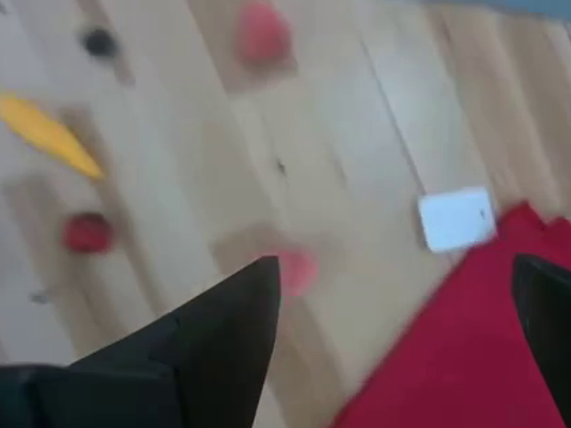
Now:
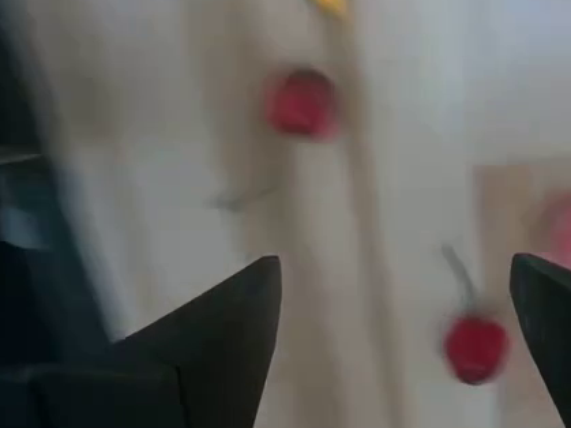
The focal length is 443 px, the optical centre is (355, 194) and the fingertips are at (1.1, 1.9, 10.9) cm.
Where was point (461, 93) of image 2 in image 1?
[187, 204]
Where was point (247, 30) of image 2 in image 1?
[47, 200]
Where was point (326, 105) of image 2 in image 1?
[106, 230]
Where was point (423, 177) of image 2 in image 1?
[179, 257]
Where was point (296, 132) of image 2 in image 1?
[89, 251]
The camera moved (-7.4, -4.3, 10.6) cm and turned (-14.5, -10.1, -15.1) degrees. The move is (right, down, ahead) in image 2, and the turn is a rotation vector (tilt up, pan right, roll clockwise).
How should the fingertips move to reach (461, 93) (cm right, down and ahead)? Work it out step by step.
Same point in image 1: (187, 204)
Lens distortion: small
Without the rotation = (187, 204) rotated by (14.5, 10.1, 15.1) degrees = (284, 59)
Disparity in x = 284 - 461 = -177 px
Pixels from centre = 284 - 355 = -71 px
Depth = (focal length * move right - pixels from centre * move ahead) / disparity = (443 * (-7.4) - (-71) * 10.6) / (-177) = (-3278.2 - (-752.6)) / (-177) = -2525.6 / (-177) = 14.3 cm
Right of the camera = (x - centre x) * depth / focal length = (461 - 355) * 14.3 / 443 = 3.4 cm
Down from the camera = (y - centre y) * depth / focal length = (93 - 194) * 14.3 / 443 = -3.3 cm
From the fingertips = (right, down, depth) - fingertips = (3.4, -3.3, 14.3) - (1.1, 1.9, 10.9) = (2.3, -5.2, 3.4) cm
Between the fingers? no
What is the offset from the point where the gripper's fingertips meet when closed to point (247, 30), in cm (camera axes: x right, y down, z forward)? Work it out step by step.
Same point in image 1: (47, 200)
Lens distortion: small
Without the rotation = (47, 200) rotated by (14.5, 10.1, 15.1) degrees = (162, 24)
Disparity in x = 162 - 247 = -85 px
Pixels from centre = 162 - 355 = -193 px
Depth = (focal length * move right - pixels from centre * move ahead) / disparity = (443 * (-7.4) - (-193) * 10.6) / (-85) = (-3278.2 - (-2045.8)) / (-85) = -1232.4 / (-85) = 14.5 cm
Right of the camera = (x - centre x) * depth / focal length = (247 - 355) * 14.5 / 443 = -3.5 cm
Down from the camera = (y - centre y) * depth / focal length = (30 - 194) * 14.5 / 443 = -5.4 cm
From the fingertips = (right, down, depth) - fingertips = (-3.5, -5.4, 14.5) - (1.1, 1.9, 10.9) = (-4.6, -7.3, 3.6) cm
Between the fingers? no
